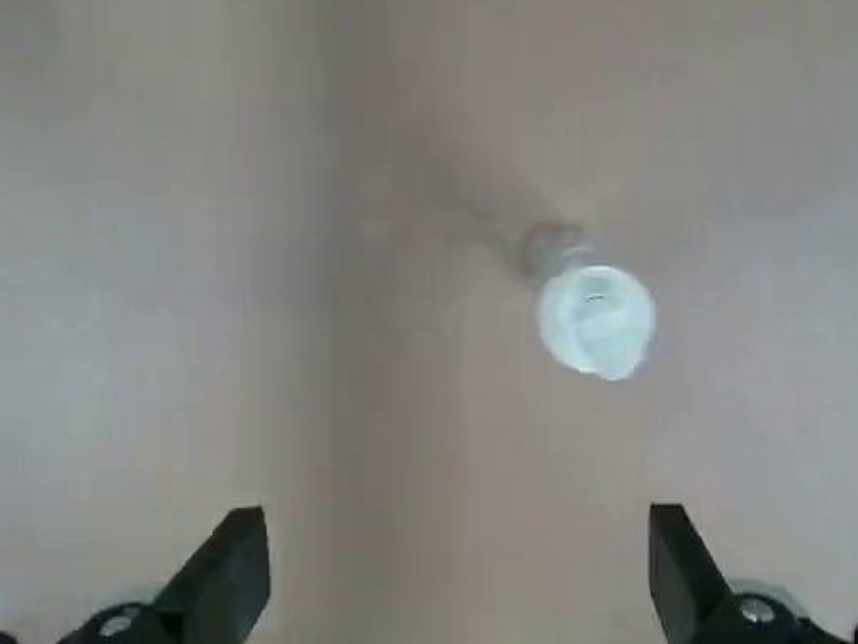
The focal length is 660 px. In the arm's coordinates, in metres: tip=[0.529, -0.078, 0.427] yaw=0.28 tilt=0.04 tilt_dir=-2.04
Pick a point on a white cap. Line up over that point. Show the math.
White cap: at (593, 311)
Going straight down, the gripper lands at: (504, 273)
Gap right in the picture ~ 0.050 m
Gap up in the picture ~ 0.013 m (as if seen from straight overhead; perspective puts the point's pixel below the landing spot)
Picture right, in the arm's axes = (cos(yaw), sin(yaw)) = (cos(0.28), sin(0.28)) = (0.961, 0.276)
Picture up, in the arm's axes = (-sin(yaw), cos(yaw)) = (-0.276, 0.961)
Move = gap right * picture right + gap up * picture up = 0.050 * (0.961, 0.276) + 0.013 * (-0.276, 0.961) = (0.044, 0.026) m
Target = tip + move = (0.529, -0.078) + (0.044, 0.026) = (0.573, -0.052) m
Length of the move = sqrt(0.044**2 + 0.026**2) = 0.051 m
Lined up already (within 0.02 m)? 0.051 >= 0.02, so no
